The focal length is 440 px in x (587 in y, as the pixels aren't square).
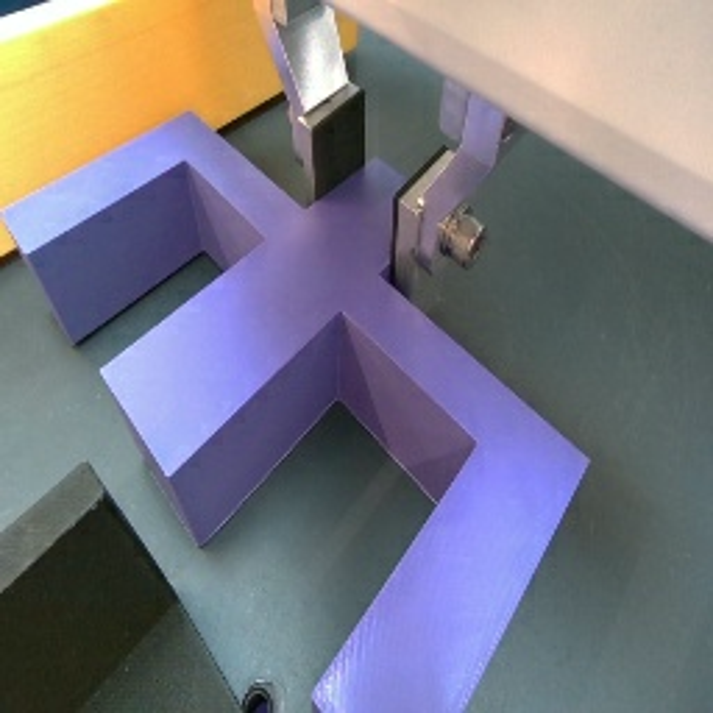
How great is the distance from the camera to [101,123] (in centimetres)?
16.6

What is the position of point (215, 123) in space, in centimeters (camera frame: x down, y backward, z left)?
(-8.2, -20.3, 6.2)

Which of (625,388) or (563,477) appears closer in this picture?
(563,477)

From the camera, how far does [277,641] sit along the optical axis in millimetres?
105

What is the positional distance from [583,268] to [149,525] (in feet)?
0.554

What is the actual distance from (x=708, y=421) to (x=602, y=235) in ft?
0.230

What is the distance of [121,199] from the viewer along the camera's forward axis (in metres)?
0.137

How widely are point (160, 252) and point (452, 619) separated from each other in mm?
132

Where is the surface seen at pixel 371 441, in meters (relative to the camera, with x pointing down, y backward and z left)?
(0.020, -0.132, -0.007)

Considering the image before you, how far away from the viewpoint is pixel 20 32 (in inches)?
5.45

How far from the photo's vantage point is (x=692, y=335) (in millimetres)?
156

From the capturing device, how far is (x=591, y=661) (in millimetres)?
104

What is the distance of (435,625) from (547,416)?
0.252ft

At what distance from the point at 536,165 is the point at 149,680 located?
0.212 meters

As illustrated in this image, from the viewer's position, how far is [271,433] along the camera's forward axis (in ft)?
0.395

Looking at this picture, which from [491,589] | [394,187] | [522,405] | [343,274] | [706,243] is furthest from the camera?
[706,243]

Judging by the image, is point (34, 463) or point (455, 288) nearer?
point (34, 463)

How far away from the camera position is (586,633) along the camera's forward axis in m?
0.108

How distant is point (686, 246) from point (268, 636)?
7.76 inches

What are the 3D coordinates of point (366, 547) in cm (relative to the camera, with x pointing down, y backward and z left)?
(3.9, -11.7, -0.5)

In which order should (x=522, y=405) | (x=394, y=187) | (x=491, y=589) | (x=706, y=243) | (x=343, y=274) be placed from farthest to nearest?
(x=706, y=243), (x=394, y=187), (x=343, y=274), (x=522, y=405), (x=491, y=589)

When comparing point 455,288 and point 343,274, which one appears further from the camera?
point 455,288

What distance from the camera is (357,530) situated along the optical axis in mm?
119
